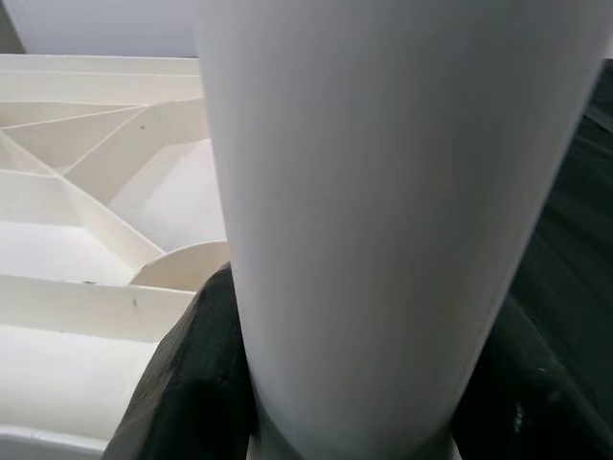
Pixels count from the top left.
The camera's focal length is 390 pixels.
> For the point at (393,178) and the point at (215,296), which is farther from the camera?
The point at (215,296).
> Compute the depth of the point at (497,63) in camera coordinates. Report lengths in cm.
~3.9 cm.
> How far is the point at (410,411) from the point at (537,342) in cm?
~2.2 cm.
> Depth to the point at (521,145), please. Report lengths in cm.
~4.4 cm.
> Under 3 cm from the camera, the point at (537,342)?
No.
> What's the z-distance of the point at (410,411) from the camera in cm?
~5.4 cm.
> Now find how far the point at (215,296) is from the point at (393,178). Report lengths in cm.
~3.8 cm.
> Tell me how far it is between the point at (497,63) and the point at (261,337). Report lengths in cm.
~4.4 cm.
